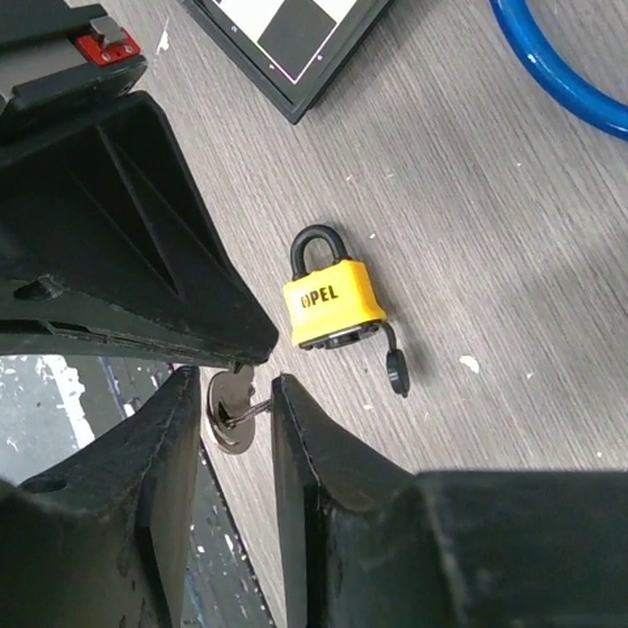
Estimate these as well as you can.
**If the key located at (228, 419) and the padlock located at (330, 305) were lined up directly in front of the lens without changing how far each is from it, which would stay fully visible, the padlock located at (330, 305) or the key located at (228, 419)?**
The key

**If the gripper were lined up over the key located at (228, 419) but meant to reach the padlock located at (330, 305), which way should it shift in the image, left or right?**
Right

**If a level laser beam moves downward across the image from its top, which of the key located at (228, 419) or the padlock located at (330, 305) does it cross first?**
The padlock

**Which direction, left or right in the image, do you nudge the key located at (228, 419) to move it nearer the padlock located at (330, 305)?**
Right

